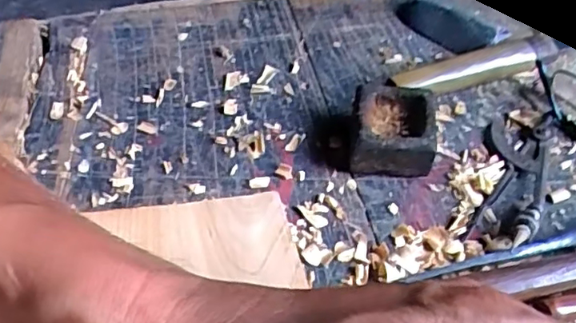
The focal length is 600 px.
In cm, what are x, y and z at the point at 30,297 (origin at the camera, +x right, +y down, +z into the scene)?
(-7.0, 3.7, 16.4)

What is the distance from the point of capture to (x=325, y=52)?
0.416 metres

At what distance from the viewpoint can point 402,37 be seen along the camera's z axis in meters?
0.428

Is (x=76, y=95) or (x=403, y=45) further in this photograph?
(x=403, y=45)

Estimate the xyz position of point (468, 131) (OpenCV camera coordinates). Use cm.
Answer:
(11.1, -1.8, 36.9)

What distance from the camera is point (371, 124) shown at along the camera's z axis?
342 mm

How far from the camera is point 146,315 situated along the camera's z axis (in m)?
0.158

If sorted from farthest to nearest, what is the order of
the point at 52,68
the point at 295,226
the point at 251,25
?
the point at 251,25 > the point at 52,68 > the point at 295,226

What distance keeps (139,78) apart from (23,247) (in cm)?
23.5

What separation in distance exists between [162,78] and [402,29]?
0.174 meters

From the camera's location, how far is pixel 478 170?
34.5 centimetres

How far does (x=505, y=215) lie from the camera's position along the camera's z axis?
0.328 meters

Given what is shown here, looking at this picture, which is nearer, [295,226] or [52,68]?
[295,226]

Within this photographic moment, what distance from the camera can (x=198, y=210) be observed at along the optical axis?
254 mm

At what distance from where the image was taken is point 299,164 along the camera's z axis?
0.348 metres

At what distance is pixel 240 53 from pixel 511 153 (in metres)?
0.187

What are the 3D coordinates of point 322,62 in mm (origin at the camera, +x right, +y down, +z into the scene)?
(23, -67, 409)

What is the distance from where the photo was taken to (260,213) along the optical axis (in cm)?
25.4

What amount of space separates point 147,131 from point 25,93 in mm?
85

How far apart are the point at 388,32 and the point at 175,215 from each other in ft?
0.796

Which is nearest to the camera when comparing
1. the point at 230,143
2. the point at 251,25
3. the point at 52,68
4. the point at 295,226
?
the point at 295,226

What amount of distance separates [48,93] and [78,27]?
67 mm

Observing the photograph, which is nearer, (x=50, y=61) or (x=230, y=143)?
(x=230, y=143)
